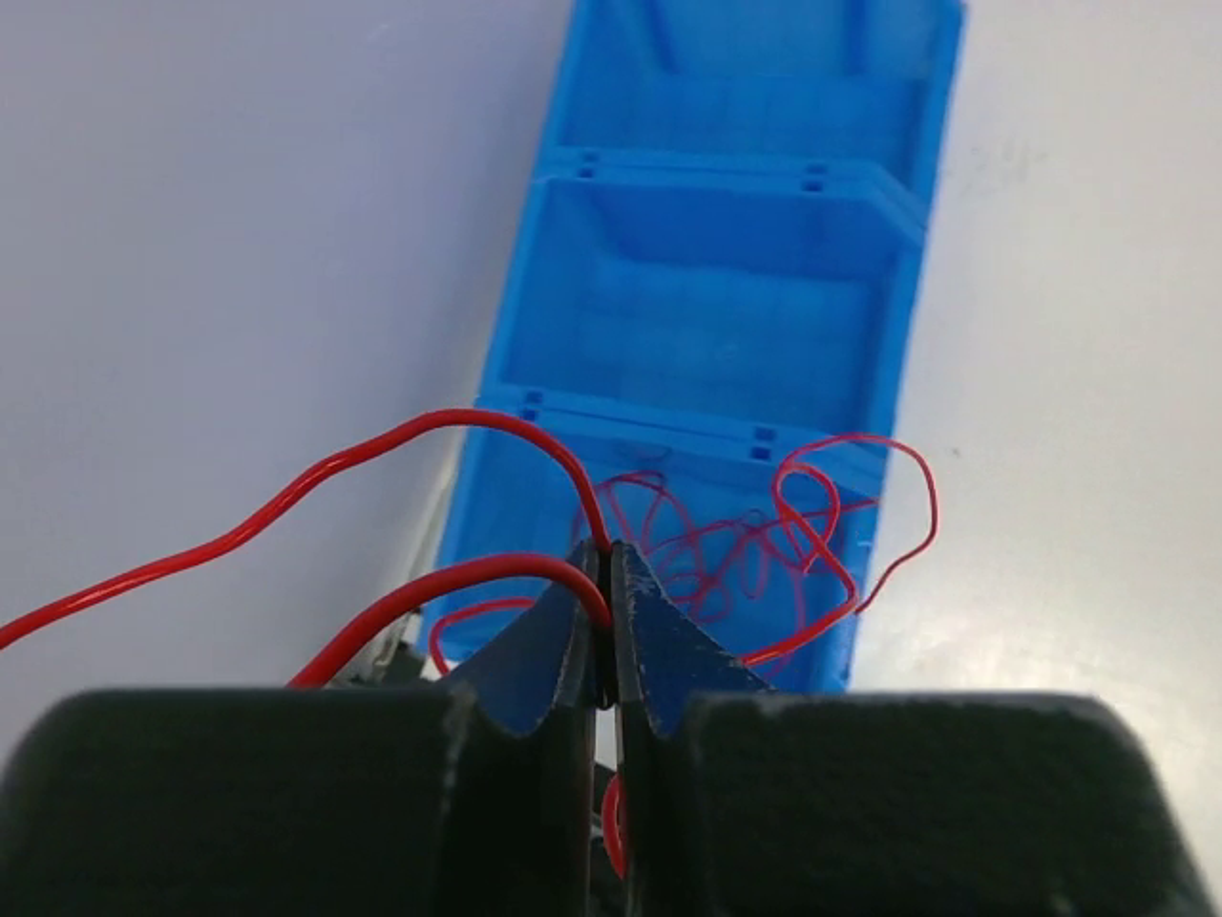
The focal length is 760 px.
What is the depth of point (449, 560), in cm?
43.6
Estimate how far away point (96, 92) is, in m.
0.302
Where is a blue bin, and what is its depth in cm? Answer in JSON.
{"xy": [684, 85], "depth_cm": 56.4}
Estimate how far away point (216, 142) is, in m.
0.354
